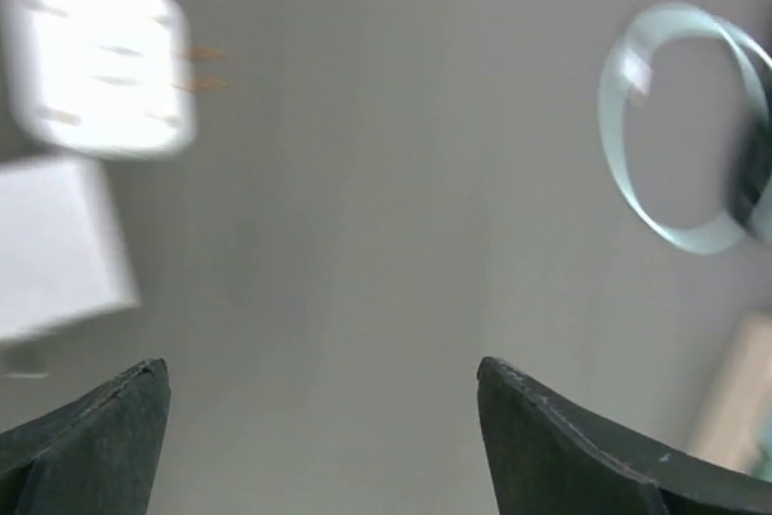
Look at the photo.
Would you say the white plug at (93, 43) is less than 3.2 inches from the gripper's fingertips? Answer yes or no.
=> no
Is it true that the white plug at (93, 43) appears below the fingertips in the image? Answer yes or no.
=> no
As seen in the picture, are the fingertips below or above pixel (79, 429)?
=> above
